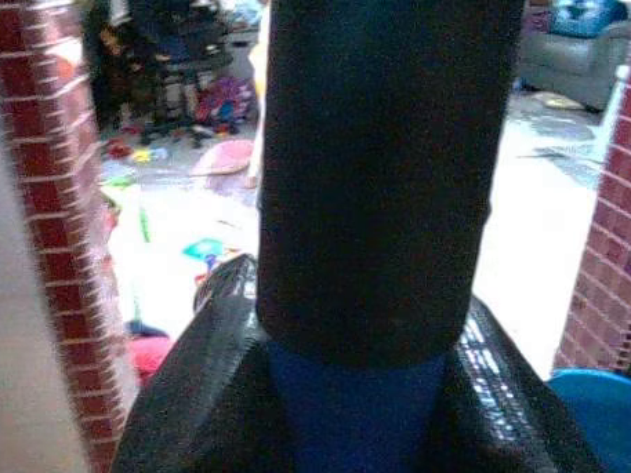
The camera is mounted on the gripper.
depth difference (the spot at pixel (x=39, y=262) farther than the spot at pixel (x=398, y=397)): 26.5 inches
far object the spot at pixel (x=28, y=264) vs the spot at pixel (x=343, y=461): The spot at pixel (x=28, y=264)
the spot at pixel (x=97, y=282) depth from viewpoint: 30.8 inches
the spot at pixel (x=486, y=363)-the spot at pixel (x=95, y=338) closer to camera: The spot at pixel (x=486, y=363)
